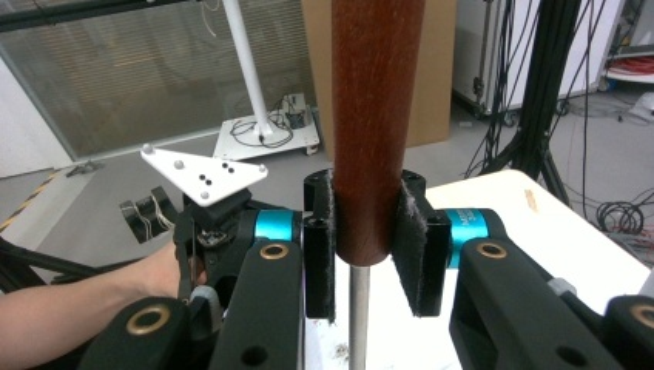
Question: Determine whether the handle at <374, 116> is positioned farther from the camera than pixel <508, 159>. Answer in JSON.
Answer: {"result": false}

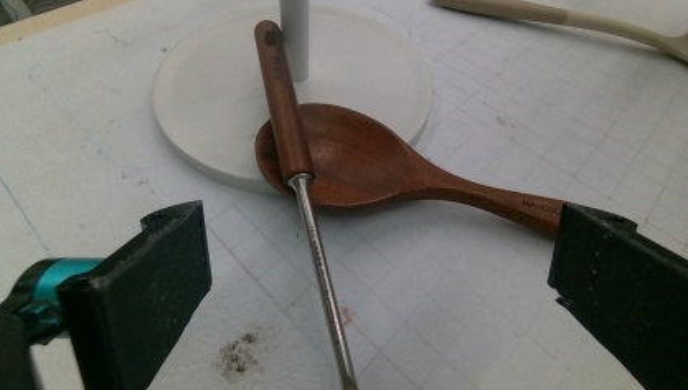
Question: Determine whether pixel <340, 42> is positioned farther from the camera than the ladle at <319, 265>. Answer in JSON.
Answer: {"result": true}

